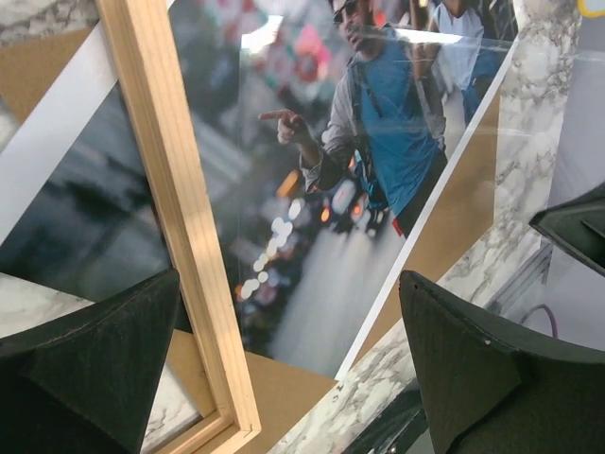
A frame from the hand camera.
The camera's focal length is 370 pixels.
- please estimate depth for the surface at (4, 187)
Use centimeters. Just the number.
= 14.2
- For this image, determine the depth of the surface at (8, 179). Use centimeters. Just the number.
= 14.2
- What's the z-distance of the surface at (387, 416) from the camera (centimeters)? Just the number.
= 43.8
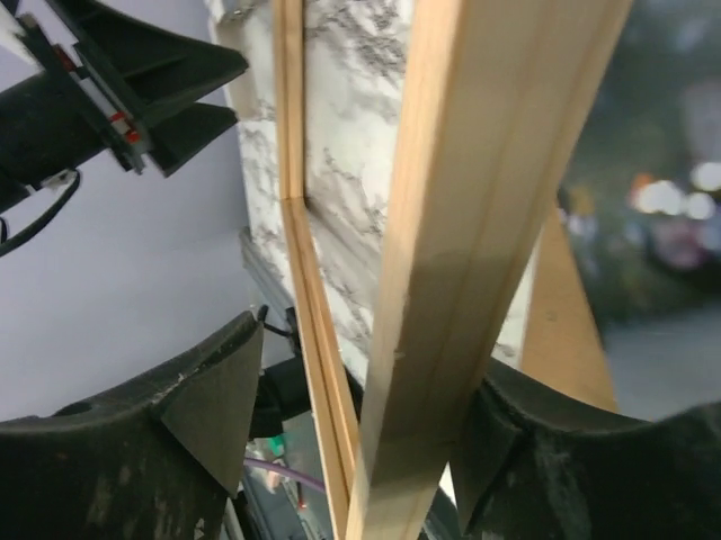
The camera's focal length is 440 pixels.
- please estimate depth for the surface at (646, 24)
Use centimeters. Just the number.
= 13.3
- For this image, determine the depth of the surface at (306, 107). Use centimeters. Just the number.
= 35.7
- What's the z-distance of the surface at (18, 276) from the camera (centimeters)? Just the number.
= 56.0
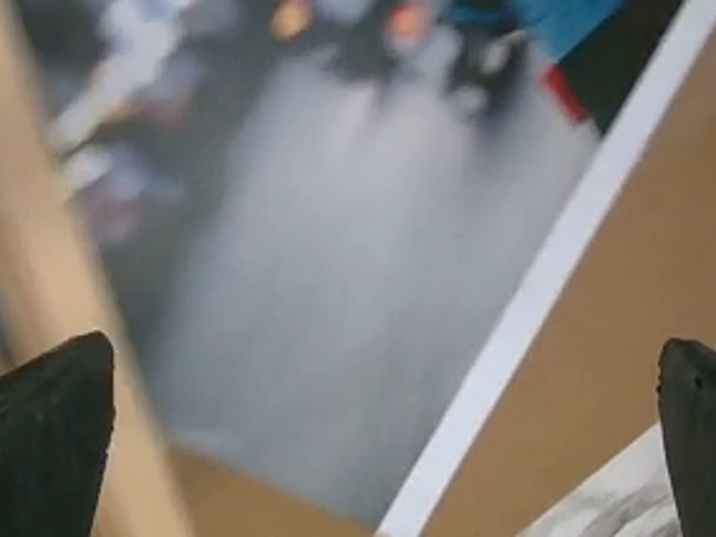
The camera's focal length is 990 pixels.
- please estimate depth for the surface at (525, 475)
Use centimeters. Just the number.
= 33.5
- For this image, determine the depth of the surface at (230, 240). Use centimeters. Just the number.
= 26.1
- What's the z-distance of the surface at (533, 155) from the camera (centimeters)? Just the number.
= 30.4
